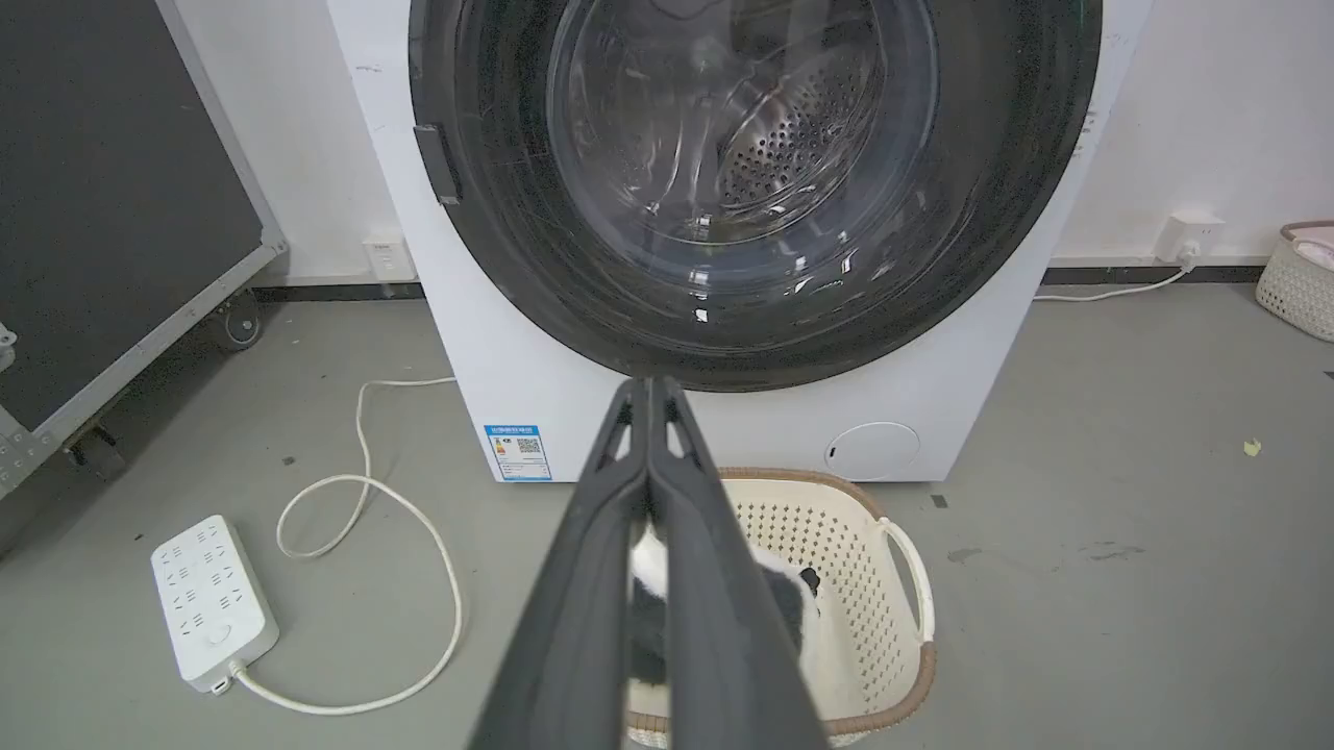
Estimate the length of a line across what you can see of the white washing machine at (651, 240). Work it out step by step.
Real size ~ 59.6 cm
Endpoints: (406, 240), (1056, 240)
Apparent size = 1056 - 406 = 650 px
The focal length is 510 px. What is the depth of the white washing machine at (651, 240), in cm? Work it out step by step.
Distance = focal length * real size / apparent size = 510 * 59.6 / 650 = 46.8 cm
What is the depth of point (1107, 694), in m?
0.48
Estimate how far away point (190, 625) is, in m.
0.57
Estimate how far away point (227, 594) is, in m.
0.60
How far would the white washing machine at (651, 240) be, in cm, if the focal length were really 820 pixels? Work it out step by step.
Distance = focal length * real size / apparent size = 820 * 59.6 / 650 = 75.2 cm
